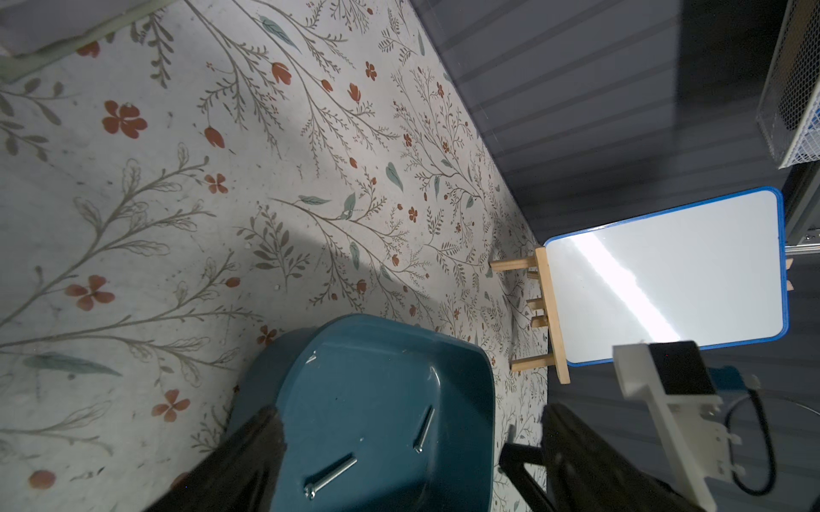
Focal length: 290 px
Q: how far are the fingertips from the thin screw near <311, 487>?
[a] 0.15 m
[b] 0.08 m
[c] 0.02 m
[d] 0.04 m
[a]

